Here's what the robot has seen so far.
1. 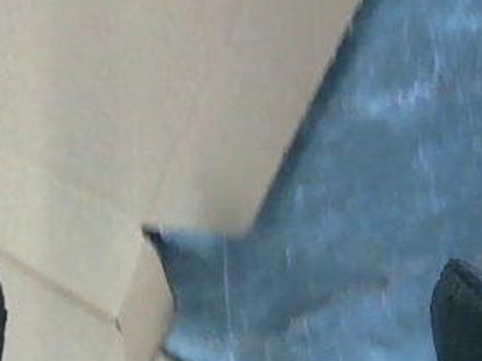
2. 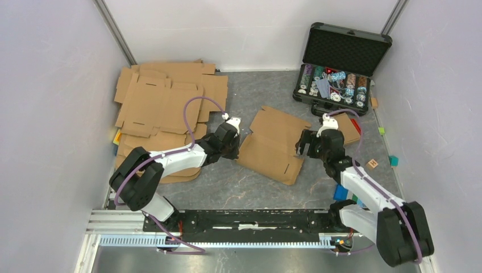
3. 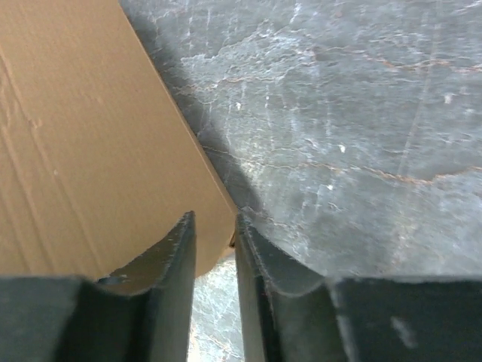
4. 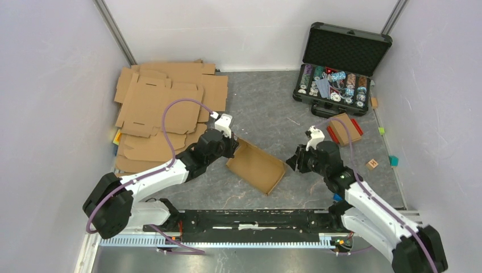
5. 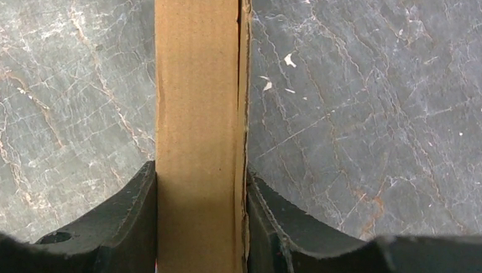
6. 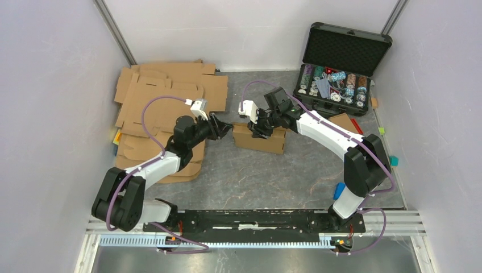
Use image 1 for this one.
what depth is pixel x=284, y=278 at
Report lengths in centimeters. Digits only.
20.8
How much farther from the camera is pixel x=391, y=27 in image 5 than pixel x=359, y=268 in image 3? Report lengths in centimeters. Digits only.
9.7
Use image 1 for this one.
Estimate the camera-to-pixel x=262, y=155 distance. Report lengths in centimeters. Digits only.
21.1
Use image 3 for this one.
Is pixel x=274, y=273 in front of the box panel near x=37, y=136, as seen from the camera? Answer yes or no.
yes
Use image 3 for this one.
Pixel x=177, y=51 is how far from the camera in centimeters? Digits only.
23.9
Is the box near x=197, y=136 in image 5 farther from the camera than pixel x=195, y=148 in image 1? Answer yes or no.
no
